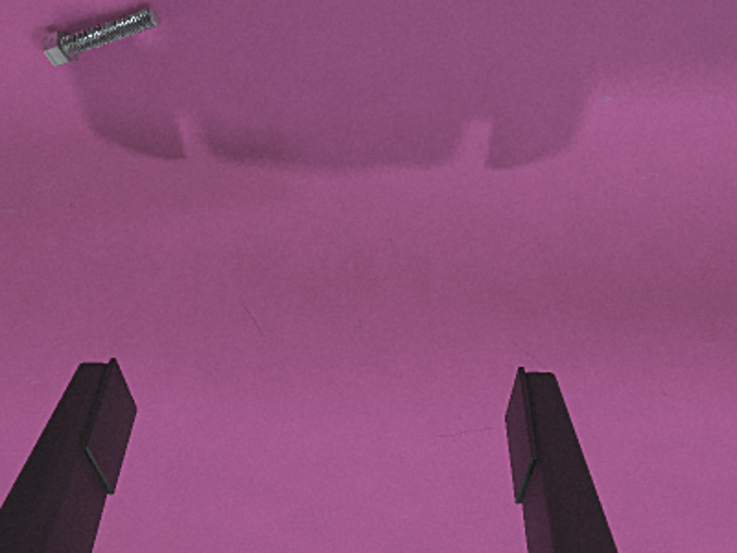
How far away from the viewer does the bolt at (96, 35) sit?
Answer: About 144 millimetres
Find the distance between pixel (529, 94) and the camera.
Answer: About 156 millimetres
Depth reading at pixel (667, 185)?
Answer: About 173 millimetres
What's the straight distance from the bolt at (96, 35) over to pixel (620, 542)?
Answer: About 297 millimetres
